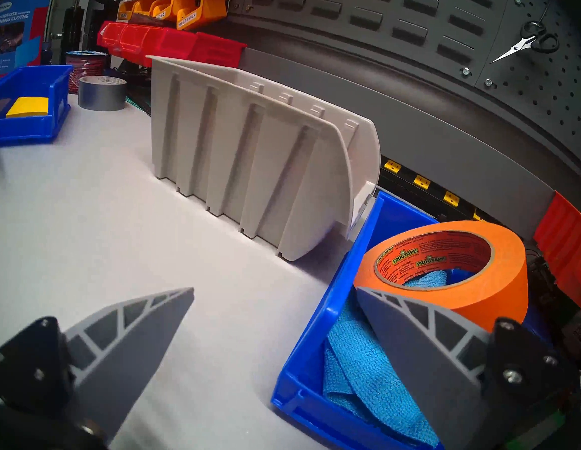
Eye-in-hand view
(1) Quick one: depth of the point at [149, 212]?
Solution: It's 21.5 centimeters away.
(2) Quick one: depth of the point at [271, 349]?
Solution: It's 15.2 centimeters away.
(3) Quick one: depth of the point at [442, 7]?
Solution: It's 28.1 centimeters away.
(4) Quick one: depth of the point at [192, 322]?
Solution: It's 14.8 centimeters away.
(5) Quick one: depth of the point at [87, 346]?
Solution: It's 5.5 centimeters away.
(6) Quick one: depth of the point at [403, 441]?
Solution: It's 10.5 centimeters away.
